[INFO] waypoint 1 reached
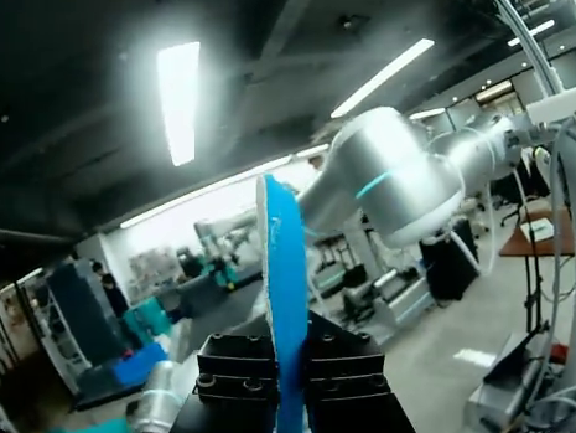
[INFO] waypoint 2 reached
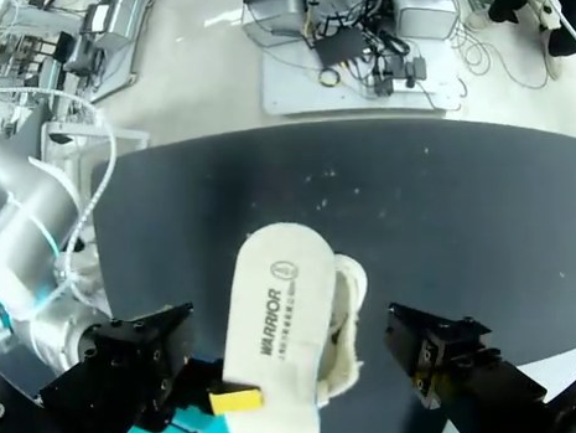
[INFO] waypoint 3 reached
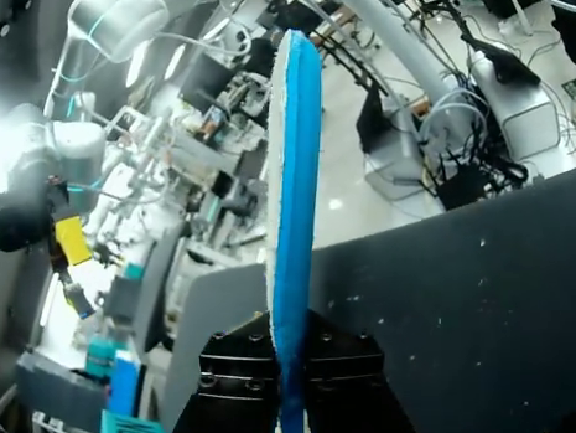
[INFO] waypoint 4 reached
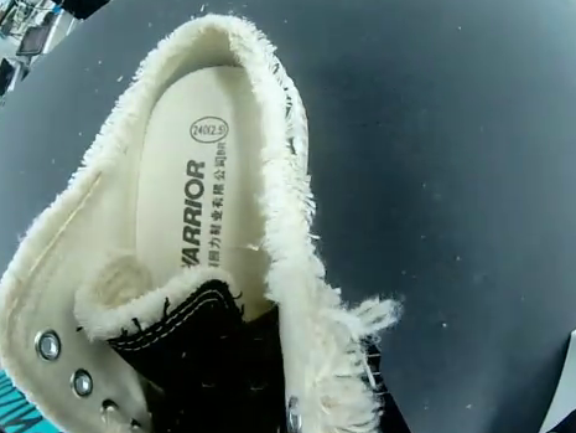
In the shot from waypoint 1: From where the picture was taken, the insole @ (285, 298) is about 0.08 m away.
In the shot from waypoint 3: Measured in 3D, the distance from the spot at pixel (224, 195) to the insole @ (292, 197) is 2.42 m.
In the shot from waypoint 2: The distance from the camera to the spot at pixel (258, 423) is 0.17 m.
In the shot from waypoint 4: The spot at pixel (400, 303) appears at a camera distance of 0.12 m.
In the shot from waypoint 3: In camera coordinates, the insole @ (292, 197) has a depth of 0.07 m.
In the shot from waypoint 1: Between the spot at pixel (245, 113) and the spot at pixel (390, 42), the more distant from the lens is the spot at pixel (245, 113).
